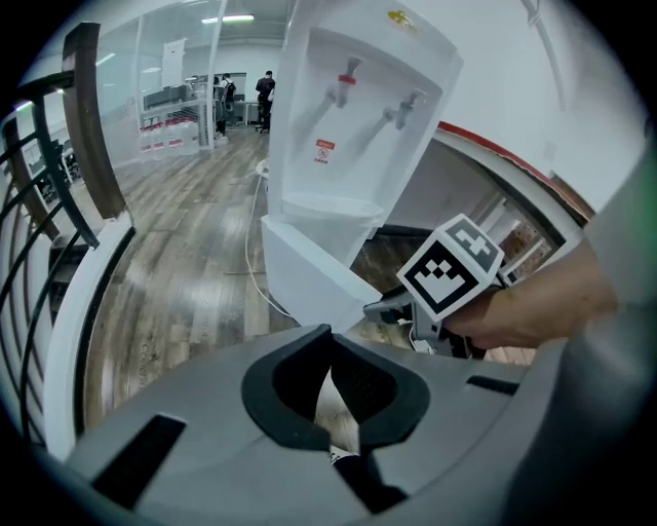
The estimated depth of the spot at (200,177) from the camera is 1115 mm.
Weighing the spot at (321,143) against the spot at (321,331) for camera distance, the nearer is the spot at (321,331).
The distance of the spot at (234,160) from the spot at (321,331) is about 2133 mm.
Measured from the camera, the spot at (393,187) is 322 mm away.
